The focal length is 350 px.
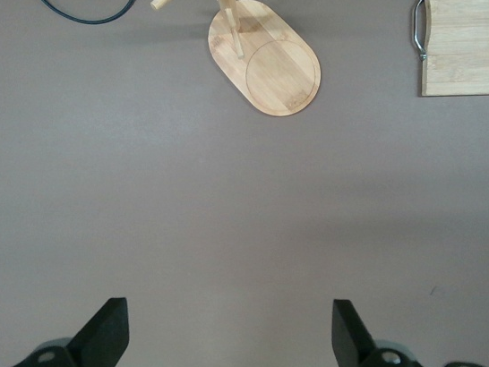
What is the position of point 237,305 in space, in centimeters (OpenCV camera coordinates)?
(-1.4, 23.3, 65.9)

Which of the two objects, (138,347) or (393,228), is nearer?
(393,228)

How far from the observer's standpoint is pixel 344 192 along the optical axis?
2.057ft

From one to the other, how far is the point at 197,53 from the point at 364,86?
0.299 meters

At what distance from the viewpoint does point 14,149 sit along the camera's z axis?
0.643 meters

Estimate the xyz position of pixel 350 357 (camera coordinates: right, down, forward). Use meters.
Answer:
(0.038, 0.062, 0.122)

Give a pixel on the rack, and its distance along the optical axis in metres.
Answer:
(266,57), 0.597 metres

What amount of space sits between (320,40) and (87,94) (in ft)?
1.387

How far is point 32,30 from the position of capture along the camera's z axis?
0.619 m

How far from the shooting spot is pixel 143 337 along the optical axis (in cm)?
67.4

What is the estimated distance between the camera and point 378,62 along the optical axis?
599mm

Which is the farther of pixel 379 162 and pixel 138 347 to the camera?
pixel 138 347

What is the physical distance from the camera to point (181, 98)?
621 mm

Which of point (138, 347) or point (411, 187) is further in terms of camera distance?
point (138, 347)

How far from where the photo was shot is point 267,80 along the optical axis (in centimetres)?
60.1

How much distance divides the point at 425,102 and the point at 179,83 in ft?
1.429

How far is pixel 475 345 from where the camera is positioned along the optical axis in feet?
2.128

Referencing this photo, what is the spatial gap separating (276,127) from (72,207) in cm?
40.7
